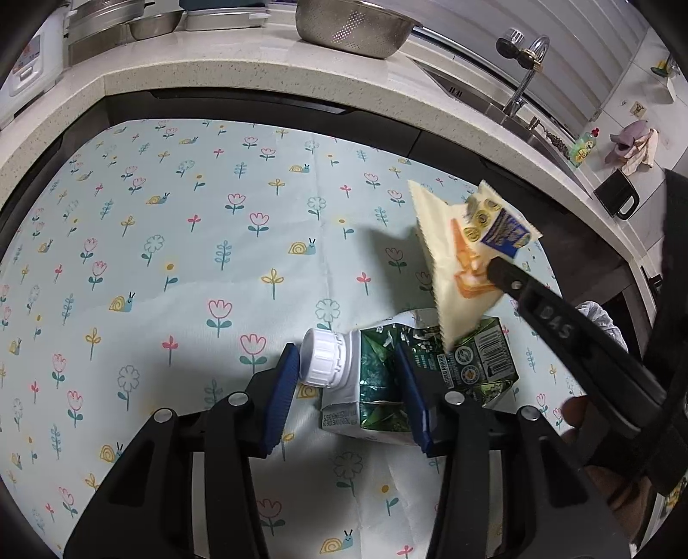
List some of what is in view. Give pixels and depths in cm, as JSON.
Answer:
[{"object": "wrapper", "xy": [447, 262], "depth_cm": 15.5}, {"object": "white screw cap", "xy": [323, 357], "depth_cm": 11.0}, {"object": "crushed green carton", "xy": [379, 379], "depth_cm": 10.7}]

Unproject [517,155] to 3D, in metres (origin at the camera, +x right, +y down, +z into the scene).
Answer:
(0.280, -0.200, 0.328)

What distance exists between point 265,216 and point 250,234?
0.022 meters

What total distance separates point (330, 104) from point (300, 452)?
35.9 cm

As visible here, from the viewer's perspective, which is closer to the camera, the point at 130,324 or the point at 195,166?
the point at 130,324

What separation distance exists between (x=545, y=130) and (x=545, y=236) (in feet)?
2.114

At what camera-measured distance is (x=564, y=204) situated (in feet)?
1.296

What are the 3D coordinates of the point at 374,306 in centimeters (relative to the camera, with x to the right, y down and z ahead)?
(2.0, 1.9, 17.8)

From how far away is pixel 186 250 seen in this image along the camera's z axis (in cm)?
16.1

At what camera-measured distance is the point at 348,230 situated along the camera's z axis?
208 mm

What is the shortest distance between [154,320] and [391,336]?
14.0cm

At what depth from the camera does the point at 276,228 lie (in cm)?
19.1

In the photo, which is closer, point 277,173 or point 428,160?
point 277,173

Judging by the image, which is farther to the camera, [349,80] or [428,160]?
[428,160]

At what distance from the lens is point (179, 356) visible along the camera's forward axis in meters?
0.125

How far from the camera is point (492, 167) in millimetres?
357

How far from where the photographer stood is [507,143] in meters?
0.318

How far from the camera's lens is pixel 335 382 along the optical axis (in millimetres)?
110
